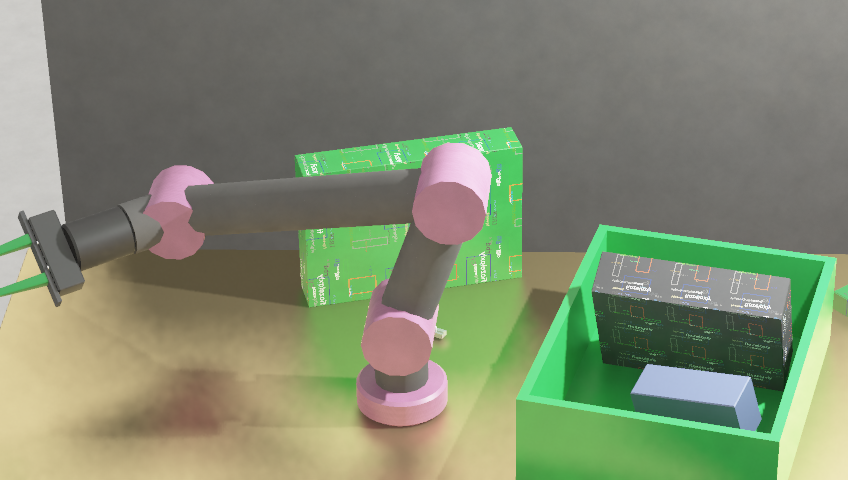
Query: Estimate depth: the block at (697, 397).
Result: 2.71 m
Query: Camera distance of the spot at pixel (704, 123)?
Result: 3.43 m
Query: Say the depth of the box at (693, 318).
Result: 2.84 m
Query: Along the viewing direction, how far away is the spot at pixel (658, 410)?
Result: 2.74 m
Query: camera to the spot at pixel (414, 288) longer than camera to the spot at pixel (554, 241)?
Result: Nope
